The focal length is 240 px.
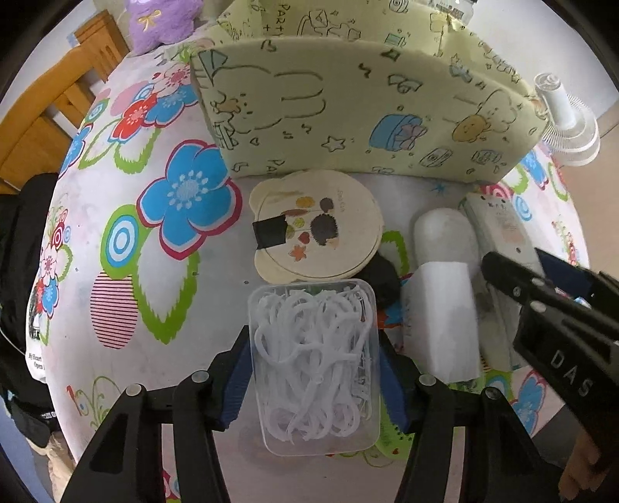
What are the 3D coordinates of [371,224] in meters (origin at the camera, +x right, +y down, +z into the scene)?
(0.035, -0.027, 0.135)

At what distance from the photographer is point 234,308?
0.443 ft

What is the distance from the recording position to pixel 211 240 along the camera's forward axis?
14.1 centimetres

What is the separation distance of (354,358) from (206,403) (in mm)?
67

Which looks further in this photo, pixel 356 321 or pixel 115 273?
pixel 115 273

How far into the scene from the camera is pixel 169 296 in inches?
5.26

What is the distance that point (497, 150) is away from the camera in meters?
0.102

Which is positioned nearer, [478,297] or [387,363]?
[387,363]

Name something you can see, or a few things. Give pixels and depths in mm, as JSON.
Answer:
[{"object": "round cream case", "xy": [316, 224], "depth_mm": 134}]

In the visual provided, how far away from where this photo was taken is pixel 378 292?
13.9 centimetres

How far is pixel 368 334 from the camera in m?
0.108

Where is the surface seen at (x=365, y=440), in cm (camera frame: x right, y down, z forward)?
(3.0, 9.6, 10.6)

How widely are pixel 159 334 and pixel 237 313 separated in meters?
0.059

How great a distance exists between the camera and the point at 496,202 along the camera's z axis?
0.134 m

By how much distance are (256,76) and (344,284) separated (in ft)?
0.343

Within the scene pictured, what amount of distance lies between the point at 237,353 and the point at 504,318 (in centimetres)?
14.8

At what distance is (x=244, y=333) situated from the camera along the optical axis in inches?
4.23

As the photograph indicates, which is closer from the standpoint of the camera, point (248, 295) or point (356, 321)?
point (356, 321)
